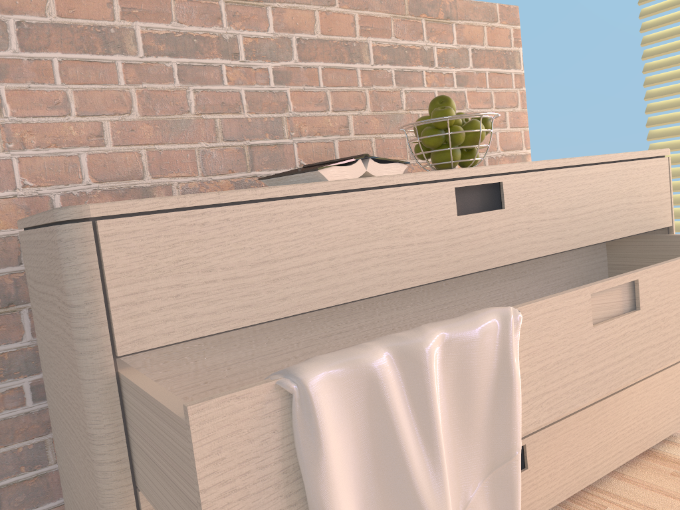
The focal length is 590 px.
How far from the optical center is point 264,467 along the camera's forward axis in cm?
47

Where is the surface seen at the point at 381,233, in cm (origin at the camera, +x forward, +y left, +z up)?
(80, -6, 3)

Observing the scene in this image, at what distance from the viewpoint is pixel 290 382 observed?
478 millimetres

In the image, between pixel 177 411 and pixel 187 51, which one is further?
pixel 187 51

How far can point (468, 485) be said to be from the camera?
601 millimetres

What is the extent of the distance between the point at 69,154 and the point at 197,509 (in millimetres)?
746

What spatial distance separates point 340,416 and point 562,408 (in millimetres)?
320

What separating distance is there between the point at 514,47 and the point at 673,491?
115 cm

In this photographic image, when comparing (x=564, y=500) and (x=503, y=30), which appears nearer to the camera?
(x=564, y=500)

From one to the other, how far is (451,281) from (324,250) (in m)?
0.39

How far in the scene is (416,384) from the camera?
541mm

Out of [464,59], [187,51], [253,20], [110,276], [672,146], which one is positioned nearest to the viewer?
[110,276]

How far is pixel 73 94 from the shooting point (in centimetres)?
100

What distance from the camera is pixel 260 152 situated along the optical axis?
1200mm

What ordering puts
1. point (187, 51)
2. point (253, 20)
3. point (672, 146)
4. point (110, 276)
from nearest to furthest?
point (110, 276) → point (187, 51) → point (253, 20) → point (672, 146)

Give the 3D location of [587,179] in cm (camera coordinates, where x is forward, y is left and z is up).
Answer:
(106, -44, 14)

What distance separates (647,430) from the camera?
3.87 feet

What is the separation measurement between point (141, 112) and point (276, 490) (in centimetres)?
80

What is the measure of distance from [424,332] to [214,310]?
0.25 meters

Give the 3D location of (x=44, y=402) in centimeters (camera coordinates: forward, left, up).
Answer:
(99, 50, -25)

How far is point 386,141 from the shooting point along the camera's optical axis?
138cm

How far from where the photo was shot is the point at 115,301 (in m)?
0.61

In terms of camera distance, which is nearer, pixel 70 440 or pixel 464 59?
pixel 70 440
